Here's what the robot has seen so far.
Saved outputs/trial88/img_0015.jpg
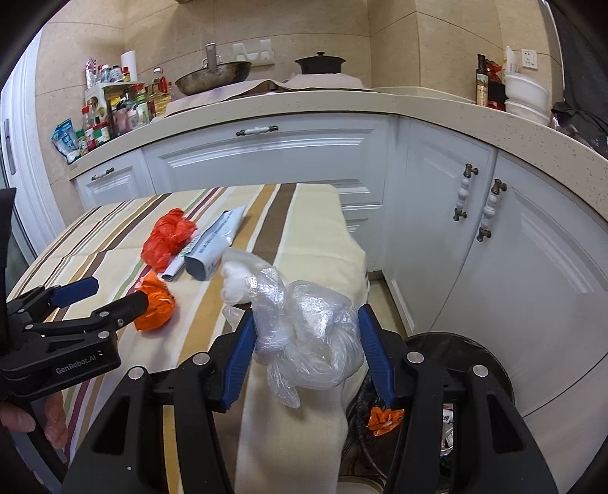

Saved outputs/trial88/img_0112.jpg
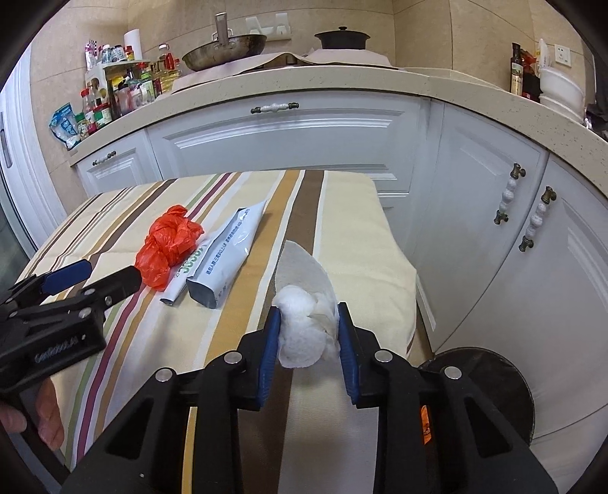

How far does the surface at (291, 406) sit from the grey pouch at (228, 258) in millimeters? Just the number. 121
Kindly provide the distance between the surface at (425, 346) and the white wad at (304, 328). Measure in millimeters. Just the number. 746
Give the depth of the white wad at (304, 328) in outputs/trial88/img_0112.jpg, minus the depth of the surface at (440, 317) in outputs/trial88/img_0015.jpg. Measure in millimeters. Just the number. -397
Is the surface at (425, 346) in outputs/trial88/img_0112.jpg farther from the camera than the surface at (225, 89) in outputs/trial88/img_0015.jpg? yep
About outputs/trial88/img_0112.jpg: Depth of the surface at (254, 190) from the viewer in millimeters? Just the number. 309
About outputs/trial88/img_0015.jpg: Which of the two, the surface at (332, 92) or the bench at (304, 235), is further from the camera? surface at (332, 92)
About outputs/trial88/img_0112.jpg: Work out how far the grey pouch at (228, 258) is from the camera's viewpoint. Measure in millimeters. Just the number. 183
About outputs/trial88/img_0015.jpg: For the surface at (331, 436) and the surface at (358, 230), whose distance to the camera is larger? surface at (358, 230)
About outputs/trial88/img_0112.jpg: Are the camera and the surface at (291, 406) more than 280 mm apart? nope
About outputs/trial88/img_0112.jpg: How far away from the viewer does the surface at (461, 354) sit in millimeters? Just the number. 275
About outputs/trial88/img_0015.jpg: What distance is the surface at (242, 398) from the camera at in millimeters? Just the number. 128
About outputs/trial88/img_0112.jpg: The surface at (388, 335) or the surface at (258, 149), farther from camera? surface at (258, 149)
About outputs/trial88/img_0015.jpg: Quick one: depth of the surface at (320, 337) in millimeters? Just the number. 98
